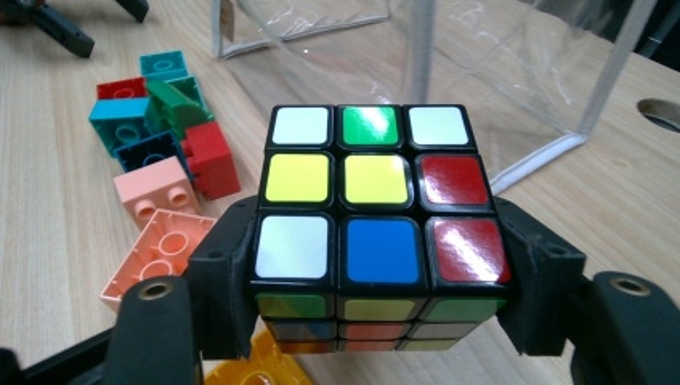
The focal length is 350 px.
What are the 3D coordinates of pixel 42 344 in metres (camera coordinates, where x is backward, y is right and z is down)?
(-0.151, -0.129, 0.066)

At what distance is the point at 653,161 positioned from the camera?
249mm

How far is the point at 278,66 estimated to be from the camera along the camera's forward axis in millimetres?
310

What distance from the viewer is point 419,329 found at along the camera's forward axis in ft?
0.289

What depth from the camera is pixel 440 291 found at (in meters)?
0.071

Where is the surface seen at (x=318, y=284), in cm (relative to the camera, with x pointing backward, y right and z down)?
(-7.1, -0.4, 1.9)

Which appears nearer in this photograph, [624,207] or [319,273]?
[319,273]

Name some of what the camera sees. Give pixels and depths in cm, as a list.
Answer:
- scrambled puzzle cube [377, 223]: 7.9 cm

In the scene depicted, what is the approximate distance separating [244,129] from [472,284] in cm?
21.4

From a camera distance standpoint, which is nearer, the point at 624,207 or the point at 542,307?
the point at 542,307

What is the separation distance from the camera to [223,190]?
206mm

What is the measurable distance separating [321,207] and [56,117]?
0.269 m

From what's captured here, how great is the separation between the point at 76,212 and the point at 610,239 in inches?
12.07

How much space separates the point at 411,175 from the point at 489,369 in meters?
0.114

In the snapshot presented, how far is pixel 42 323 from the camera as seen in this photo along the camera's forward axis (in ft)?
0.513

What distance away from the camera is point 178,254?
15.7 centimetres

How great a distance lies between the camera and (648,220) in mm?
211

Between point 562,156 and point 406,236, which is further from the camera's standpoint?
point 562,156
